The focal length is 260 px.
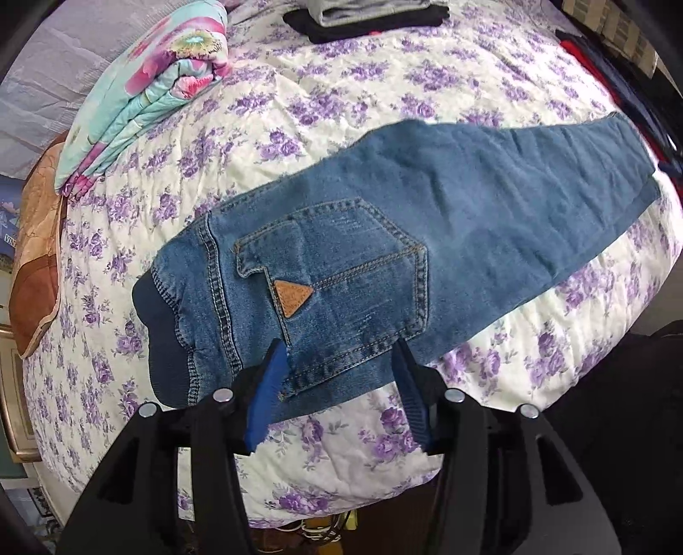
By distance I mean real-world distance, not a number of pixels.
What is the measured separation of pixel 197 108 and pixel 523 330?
486 mm

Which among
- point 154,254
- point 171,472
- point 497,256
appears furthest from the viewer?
point 154,254

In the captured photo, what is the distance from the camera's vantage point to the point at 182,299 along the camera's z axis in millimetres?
165

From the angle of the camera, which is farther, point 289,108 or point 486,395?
point 289,108

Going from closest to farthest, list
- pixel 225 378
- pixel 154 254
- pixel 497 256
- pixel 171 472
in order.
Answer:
1. pixel 171 472
2. pixel 225 378
3. pixel 497 256
4. pixel 154 254

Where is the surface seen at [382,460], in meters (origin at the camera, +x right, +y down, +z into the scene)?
(0.032, 0.133, 0.158)

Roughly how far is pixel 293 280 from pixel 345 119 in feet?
0.651

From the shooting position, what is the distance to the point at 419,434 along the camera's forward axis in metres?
0.070

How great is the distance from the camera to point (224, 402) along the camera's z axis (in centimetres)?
7.0

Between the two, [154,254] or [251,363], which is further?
[154,254]

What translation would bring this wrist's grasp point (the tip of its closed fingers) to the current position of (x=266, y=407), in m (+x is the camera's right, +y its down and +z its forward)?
(-0.025, 0.010, -0.048)

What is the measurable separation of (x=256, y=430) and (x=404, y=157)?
0.201 meters

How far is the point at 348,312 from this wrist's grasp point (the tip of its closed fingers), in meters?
0.038

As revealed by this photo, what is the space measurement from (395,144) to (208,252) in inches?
6.63

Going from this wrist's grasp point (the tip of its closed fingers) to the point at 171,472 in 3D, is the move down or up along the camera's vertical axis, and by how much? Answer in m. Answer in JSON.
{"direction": "down", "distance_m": 0.021}

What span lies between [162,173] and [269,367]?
32.4 centimetres

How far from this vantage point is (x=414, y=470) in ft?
0.516

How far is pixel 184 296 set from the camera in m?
0.166

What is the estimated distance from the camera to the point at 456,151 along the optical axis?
18.0 cm

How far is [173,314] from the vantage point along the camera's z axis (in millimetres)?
164

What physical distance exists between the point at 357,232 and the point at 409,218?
40 mm

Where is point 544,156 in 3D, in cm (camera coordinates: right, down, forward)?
(21.9, -13.1, 19.0)

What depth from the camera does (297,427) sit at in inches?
6.73

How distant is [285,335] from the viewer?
157 mm

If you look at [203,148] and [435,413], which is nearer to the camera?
[435,413]

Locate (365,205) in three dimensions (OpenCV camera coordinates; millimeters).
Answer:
(20, -54, 183)

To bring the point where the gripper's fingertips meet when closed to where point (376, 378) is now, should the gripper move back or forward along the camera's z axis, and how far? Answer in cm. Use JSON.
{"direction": "forward", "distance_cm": 2.2}
